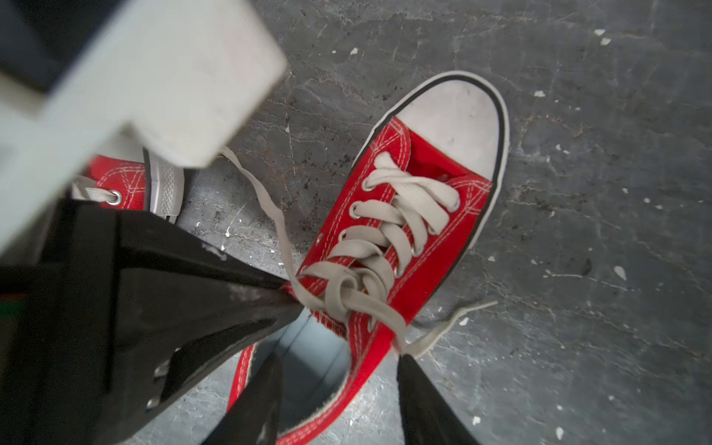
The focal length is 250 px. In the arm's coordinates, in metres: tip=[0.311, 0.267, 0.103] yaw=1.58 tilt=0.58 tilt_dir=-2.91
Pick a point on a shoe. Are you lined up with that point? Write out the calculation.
Shoe: at (411, 210)
Where the gripper would land: (362, 308)
Offset right in the picture ≈ 0.031 m
Offset up in the picture ≈ 0.061 m
Picture right, in the arm's axes = (cos(yaw), sin(yaw)) = (cos(1.58), sin(1.58)) = (-0.009, 1.000)
Picture up, in the arm's axes = (-sin(yaw), cos(yaw)) = (-1.000, -0.009)
Move = offset right × picture right + offset up × picture up = 0.031 × (-0.009, 1.000) + 0.061 × (-1.000, -0.009) = (-0.061, 0.030) m
Goal = tip + move = (0.311, 0.267) + (-0.061, 0.030) = (0.250, 0.297) m
Distance to move = √((-0.061)² + 0.030²) = 0.068 m
Lined up (within 0.02 m)? 0.068 ≥ 0.02, so no
